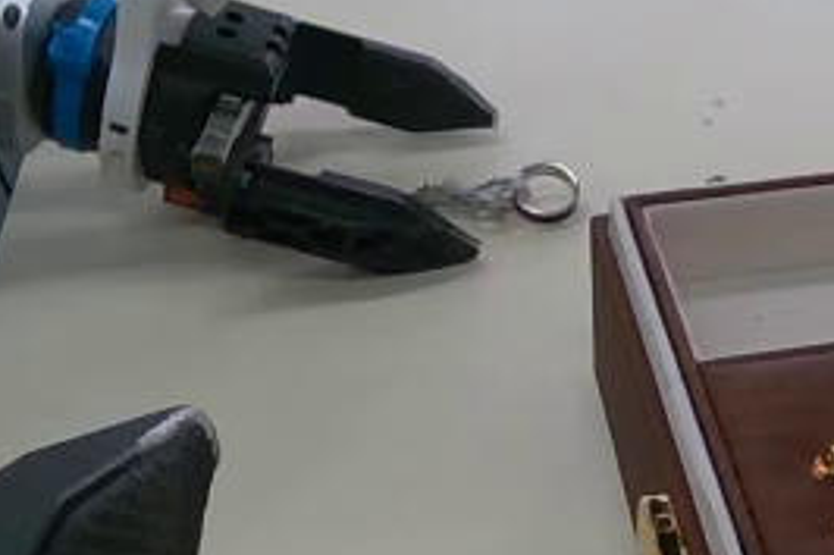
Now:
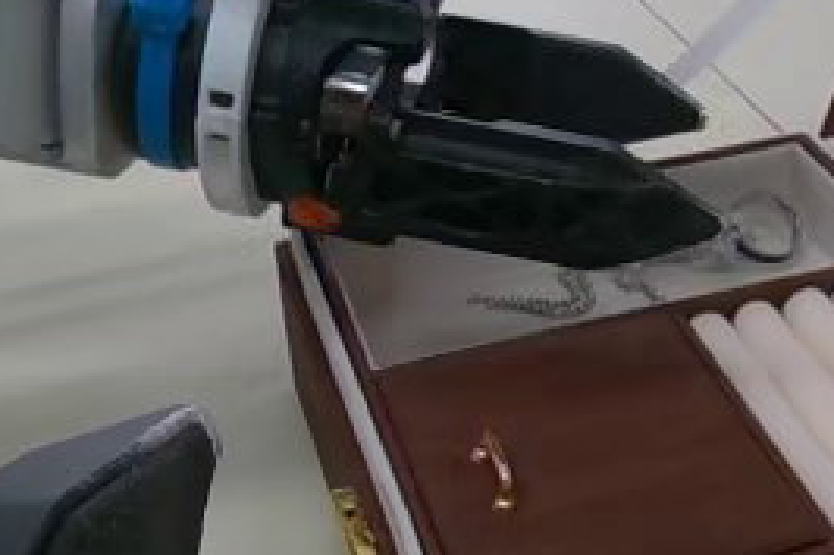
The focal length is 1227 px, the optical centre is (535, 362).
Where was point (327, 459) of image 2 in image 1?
[628, 458]
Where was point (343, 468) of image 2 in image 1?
[650, 470]
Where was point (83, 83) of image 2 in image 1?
moved
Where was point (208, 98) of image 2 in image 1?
moved
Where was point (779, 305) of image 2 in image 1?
out of view
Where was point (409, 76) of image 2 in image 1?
moved
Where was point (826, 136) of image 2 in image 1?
out of view
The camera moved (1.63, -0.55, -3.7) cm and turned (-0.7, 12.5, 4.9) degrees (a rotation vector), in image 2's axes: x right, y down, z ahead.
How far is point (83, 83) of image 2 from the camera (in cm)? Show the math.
In image 1: it moved, so can't triangulate
Estimated depth: about 28.3 cm
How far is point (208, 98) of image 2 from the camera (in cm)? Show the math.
In image 1: it moved, so can't triangulate
Estimated depth: about 27.6 cm
